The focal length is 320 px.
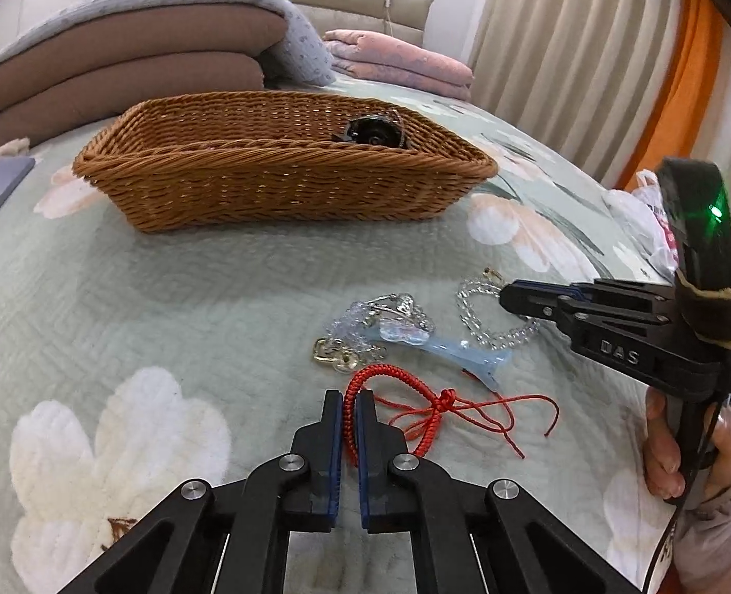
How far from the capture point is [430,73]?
1.117 meters

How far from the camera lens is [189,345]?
0.126m

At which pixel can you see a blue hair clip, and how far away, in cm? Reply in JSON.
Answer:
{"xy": [441, 349], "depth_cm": 14.2}

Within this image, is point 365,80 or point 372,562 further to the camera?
point 365,80

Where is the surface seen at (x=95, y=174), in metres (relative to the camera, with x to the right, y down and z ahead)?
(-0.130, -0.064, 0.105)

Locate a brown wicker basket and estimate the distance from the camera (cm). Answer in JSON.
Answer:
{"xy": [276, 186], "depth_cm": 17.0}

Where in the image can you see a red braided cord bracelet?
(410, 403)

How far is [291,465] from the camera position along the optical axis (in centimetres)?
7.3

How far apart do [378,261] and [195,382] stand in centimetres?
12.7

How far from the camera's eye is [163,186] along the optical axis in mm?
137

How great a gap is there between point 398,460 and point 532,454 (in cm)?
9.2

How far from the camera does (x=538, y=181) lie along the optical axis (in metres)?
0.479

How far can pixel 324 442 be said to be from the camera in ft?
0.280

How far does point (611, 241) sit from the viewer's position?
397 millimetres

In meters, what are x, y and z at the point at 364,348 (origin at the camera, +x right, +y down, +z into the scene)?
(0.000, 0.024, 0.145)

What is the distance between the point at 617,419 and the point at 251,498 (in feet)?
0.706

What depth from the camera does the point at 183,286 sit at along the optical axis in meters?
0.147

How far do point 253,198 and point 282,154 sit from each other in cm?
4.2

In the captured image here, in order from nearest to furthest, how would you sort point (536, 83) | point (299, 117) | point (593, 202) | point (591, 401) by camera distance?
point (591, 401)
point (299, 117)
point (593, 202)
point (536, 83)

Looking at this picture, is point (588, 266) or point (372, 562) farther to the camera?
point (588, 266)
